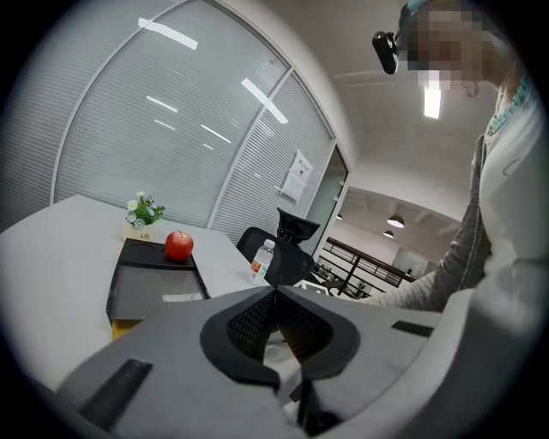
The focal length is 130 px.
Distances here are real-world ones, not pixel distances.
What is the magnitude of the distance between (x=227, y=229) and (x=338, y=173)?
88.58 inches

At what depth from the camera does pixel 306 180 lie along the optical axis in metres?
1.43

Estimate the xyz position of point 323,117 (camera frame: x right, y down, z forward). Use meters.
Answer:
(0.596, -1.258, 1.273)

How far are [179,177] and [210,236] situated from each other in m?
0.42

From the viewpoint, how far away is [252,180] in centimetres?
101.3

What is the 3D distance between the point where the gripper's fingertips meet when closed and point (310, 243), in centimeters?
223.7

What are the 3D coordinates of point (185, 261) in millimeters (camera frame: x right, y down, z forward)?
(-252, 116, 316)

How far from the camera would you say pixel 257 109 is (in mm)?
814

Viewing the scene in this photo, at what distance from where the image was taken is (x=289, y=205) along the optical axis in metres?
1.40

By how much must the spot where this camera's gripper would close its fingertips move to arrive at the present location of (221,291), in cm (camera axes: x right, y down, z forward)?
(-18.0, 17.8, 26.4)

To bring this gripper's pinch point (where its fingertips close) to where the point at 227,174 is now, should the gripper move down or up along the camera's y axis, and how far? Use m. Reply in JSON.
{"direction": "up", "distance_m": 0.375}

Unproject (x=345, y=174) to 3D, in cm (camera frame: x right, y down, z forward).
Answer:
(134.4, -87.6, 221.9)

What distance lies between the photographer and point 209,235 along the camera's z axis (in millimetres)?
779

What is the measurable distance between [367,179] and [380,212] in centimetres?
215.3

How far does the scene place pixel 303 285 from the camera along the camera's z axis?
0.713 feet

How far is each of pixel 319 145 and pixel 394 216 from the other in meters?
3.22

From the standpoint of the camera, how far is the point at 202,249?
0.58 meters

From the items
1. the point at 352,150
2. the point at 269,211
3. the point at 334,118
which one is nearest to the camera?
the point at 269,211

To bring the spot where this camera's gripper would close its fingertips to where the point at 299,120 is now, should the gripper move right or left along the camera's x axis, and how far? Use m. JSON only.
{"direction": "right", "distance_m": 0.243}

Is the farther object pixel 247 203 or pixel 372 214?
pixel 372 214

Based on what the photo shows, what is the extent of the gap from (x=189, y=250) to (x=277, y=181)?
1.01 metres

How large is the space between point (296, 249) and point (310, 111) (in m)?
1.45

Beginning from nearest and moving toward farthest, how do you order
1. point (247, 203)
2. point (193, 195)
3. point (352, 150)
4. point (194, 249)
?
point (194, 249) < point (193, 195) < point (247, 203) < point (352, 150)

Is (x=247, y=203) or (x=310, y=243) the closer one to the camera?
(x=247, y=203)

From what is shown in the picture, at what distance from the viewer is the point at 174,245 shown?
284mm

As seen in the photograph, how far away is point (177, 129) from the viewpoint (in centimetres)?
56.4

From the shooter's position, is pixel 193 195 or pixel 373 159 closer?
pixel 193 195
